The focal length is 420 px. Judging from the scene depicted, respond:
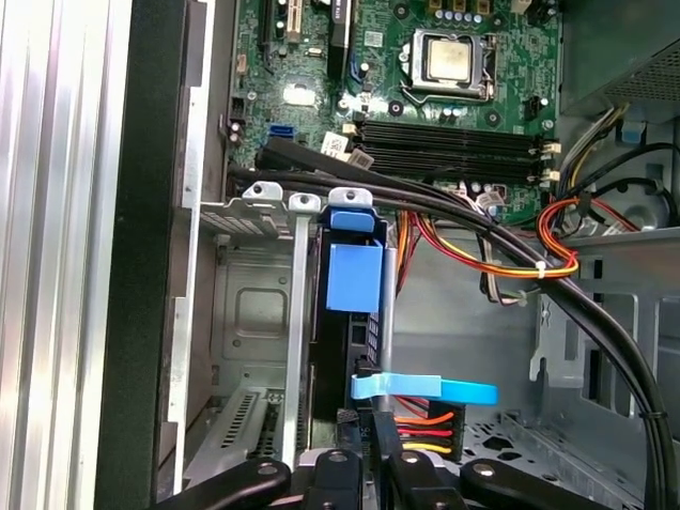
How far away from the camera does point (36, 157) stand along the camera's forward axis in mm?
309

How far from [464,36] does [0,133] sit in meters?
0.349

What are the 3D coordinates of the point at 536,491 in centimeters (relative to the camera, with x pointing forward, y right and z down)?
(9.3, 4.4, 5.3)

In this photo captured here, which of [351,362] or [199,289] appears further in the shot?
[199,289]

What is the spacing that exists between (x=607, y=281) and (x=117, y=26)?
1.269 ft

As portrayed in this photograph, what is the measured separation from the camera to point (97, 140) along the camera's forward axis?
313 mm

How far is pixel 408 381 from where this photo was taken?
159mm

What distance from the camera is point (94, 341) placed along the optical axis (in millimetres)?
308

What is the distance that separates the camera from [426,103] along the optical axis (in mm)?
315

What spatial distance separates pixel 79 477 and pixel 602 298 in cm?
38.3

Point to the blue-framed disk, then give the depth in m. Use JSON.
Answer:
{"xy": [353, 277], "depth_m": 0.165}

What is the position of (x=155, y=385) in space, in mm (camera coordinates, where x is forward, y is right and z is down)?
(142, -62, 44)

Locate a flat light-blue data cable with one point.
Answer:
[426, 391]

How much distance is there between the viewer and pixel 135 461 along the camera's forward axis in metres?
0.140

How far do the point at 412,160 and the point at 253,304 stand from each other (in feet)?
0.513

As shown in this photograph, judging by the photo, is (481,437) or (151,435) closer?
(151,435)

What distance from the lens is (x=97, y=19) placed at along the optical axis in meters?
0.316

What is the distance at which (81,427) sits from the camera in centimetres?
30.6

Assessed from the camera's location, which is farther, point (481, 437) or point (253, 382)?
point (253, 382)
